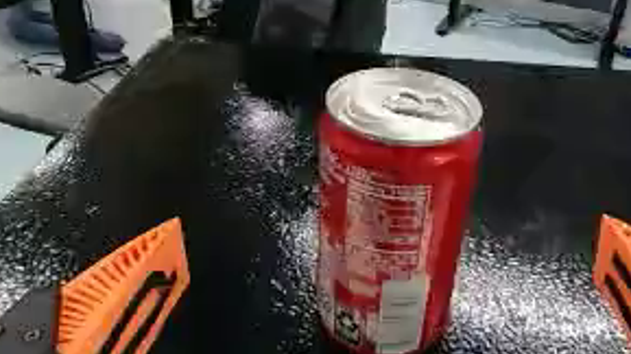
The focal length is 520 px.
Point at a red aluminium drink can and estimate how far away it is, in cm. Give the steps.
Pixel: (400, 250)
Opposite edges: (318, 213), (467, 215)
Size in the image = sqrt((467 - 318)^2 + (215 - 213)^2) = 149 px
True size ≈ 5.5 cm
Depth = focal length * true size / size in the image = 520 * 5.5 / 149 = 19.2 cm
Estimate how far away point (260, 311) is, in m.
0.228
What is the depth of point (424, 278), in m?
0.196
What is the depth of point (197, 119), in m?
0.365
